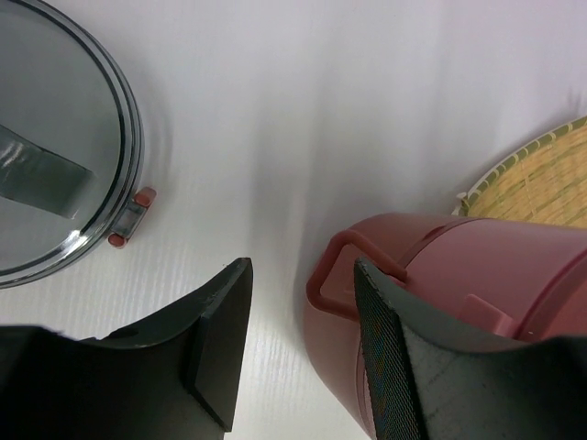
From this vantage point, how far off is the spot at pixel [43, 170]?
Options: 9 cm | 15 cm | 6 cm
15 cm
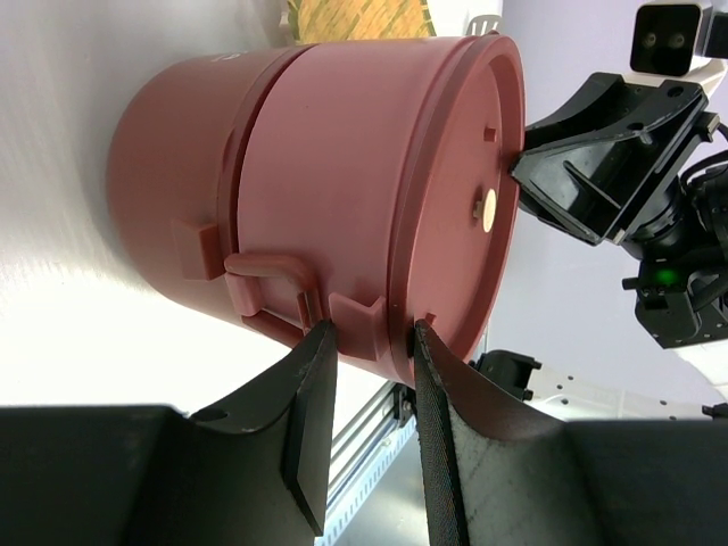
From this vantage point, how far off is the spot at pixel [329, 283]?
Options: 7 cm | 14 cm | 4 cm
14 cm
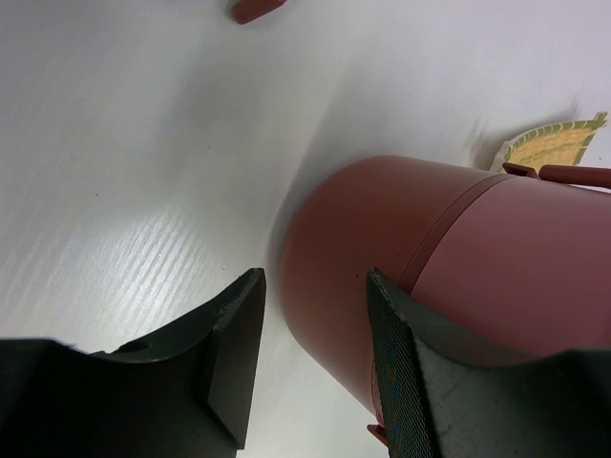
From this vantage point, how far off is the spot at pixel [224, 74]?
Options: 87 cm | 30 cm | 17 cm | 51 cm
17 cm
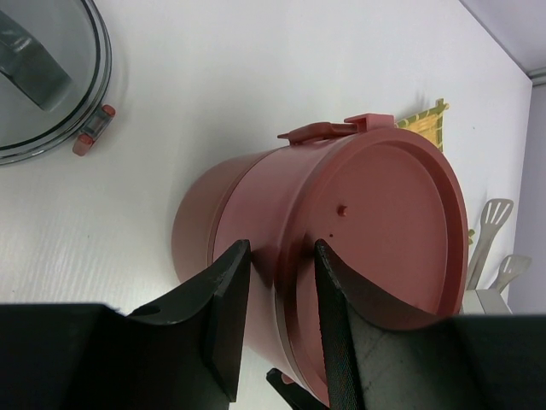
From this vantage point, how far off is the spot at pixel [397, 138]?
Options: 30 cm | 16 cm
16 cm
